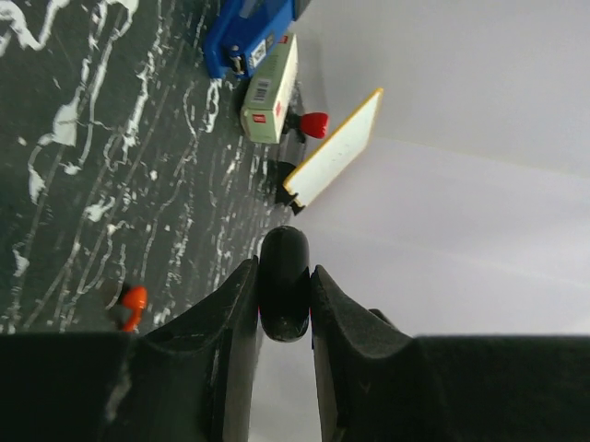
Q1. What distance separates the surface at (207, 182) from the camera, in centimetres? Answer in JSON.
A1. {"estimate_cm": 33.0}

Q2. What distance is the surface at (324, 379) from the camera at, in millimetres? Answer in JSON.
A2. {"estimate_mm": 86}

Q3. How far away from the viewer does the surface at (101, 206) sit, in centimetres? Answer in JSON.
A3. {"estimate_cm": 19.4}

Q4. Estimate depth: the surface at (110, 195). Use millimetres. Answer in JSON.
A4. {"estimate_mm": 199}

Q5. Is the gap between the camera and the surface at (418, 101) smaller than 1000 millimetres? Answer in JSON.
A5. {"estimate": true}

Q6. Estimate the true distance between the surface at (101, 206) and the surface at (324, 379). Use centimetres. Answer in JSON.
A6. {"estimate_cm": 16.0}

